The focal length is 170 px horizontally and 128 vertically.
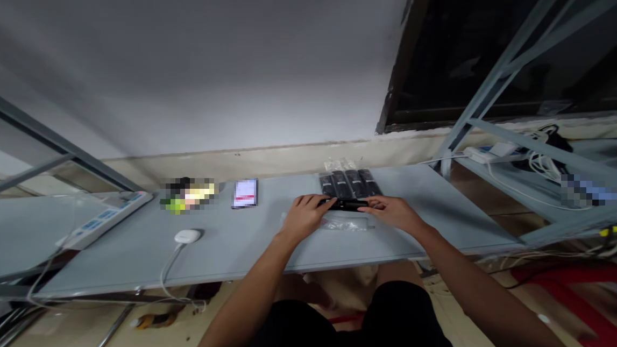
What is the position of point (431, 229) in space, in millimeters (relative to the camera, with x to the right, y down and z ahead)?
(253, 154, 343)

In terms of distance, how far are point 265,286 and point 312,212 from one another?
0.635ft

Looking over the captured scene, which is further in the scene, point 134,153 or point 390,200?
point 134,153

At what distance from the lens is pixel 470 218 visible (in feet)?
1.434

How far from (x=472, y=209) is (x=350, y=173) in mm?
370

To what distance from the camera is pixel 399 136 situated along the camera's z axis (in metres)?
0.625

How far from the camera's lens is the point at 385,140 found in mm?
630

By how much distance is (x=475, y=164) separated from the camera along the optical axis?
559mm

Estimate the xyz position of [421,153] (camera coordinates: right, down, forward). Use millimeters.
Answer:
(448, -107, 665)

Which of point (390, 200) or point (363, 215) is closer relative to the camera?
point (390, 200)

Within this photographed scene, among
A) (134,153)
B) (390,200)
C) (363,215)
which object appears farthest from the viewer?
(134,153)

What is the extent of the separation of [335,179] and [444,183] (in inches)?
14.58

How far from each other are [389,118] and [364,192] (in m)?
0.367

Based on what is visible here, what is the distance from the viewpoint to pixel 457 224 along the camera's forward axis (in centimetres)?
43.6

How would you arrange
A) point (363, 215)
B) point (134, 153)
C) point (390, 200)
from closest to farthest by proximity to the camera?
point (390, 200)
point (363, 215)
point (134, 153)

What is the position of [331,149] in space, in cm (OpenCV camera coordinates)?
(8.9, -12.2, 65.1)

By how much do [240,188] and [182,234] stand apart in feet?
0.760

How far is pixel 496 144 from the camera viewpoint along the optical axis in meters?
0.543

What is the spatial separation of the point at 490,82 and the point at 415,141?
275mm

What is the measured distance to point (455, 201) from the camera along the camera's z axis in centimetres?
48.6

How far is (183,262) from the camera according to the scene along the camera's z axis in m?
0.423

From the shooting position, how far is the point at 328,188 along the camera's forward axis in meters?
0.566
